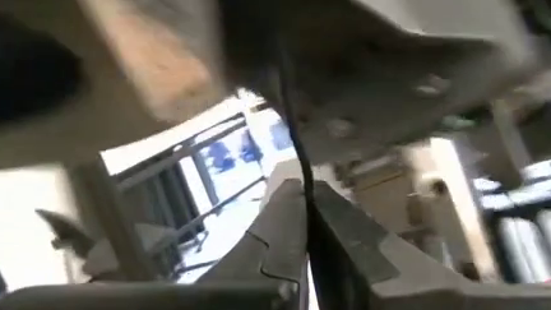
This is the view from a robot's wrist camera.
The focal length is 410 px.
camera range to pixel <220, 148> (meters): 3.3
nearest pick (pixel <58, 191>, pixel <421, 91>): pixel <421, 91>
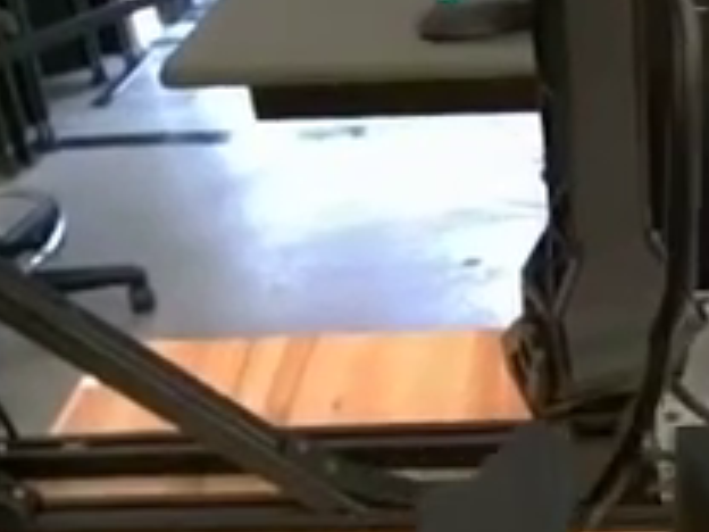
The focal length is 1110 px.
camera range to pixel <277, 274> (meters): 2.3
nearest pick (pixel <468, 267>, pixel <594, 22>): pixel <594, 22>
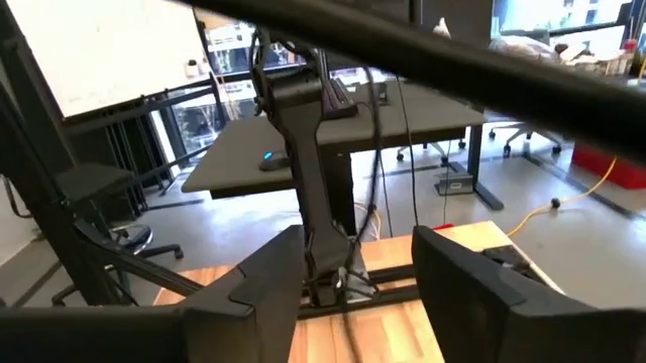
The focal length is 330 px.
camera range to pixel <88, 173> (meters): 1.8
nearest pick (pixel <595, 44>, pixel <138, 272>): pixel <138, 272>
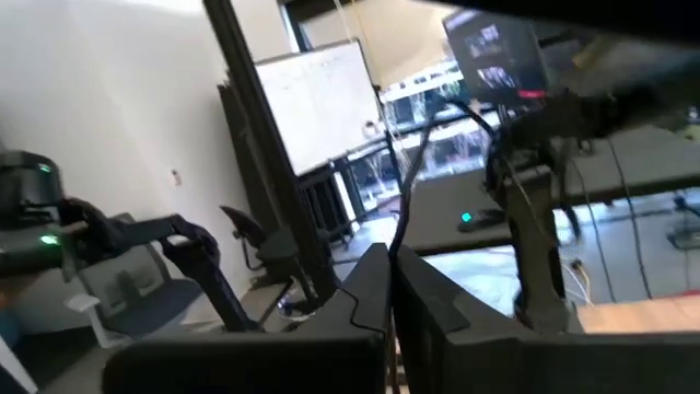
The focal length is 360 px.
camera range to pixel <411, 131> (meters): 3.3
